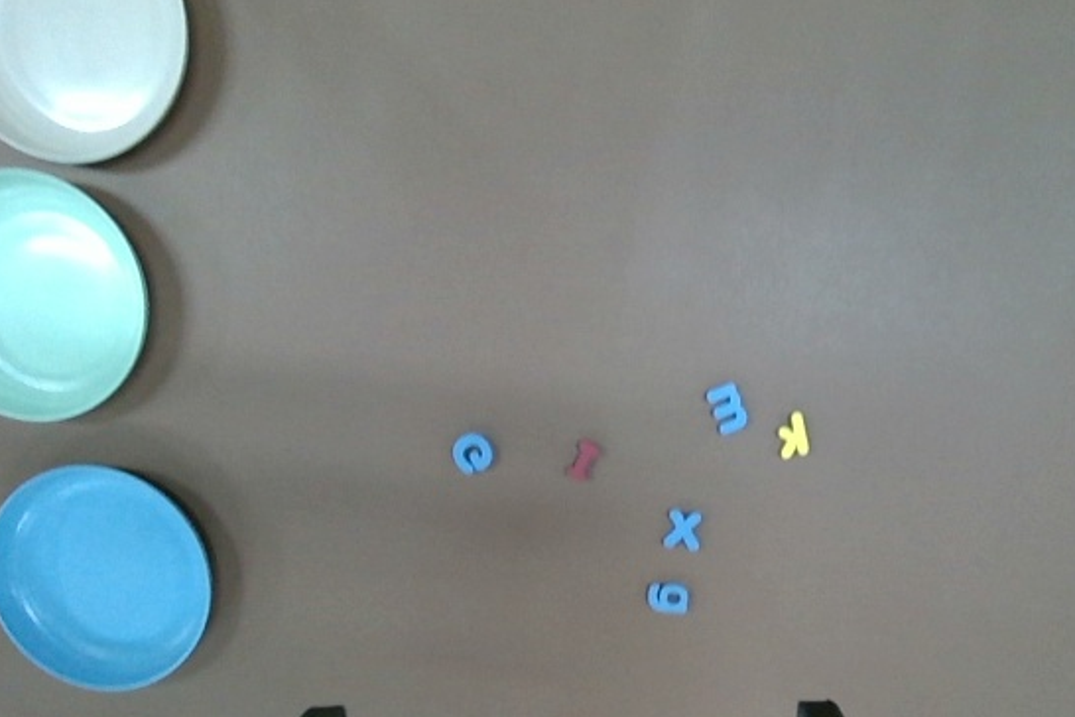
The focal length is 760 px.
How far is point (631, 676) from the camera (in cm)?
64.4
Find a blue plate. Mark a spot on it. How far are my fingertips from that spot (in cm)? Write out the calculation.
Where the fingertips would meet: pixel (576, 714), depth ≈ 16.4 cm
Blue plate: pixel (99, 560), depth ≈ 65.6 cm
Ahead = object depth - fingertip depth = 65.6 - 16.4 = 49.2 cm
Right of the fingertips ≈ -44.7 cm
Down from the fingertips ≈ 4.8 cm
Straight-line distance = √(ahead² + right² + down²) = √(49.2² + (-44.7)² + 4.8²) = 66.6 cm
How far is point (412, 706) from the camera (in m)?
0.663
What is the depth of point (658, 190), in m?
0.585
